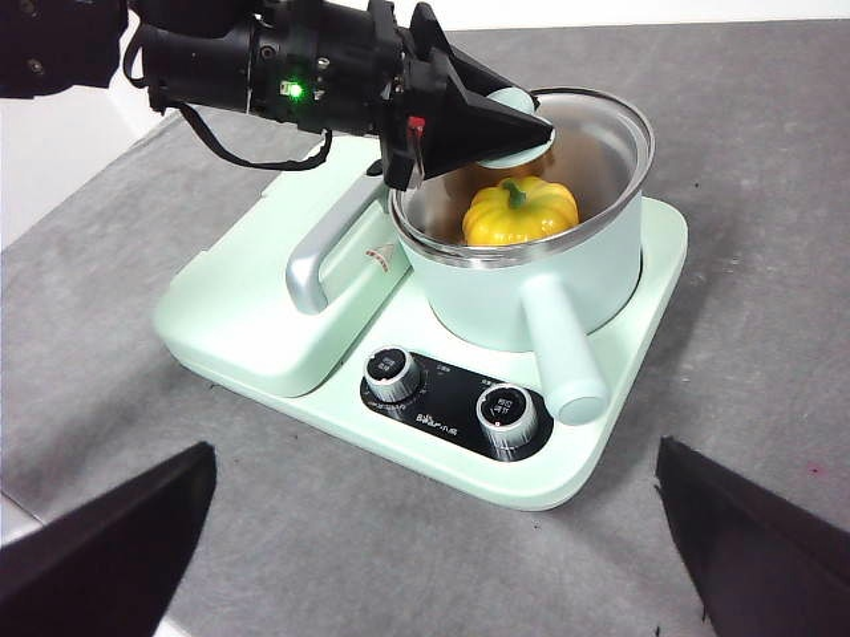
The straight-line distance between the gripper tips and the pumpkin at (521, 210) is twelve inches.
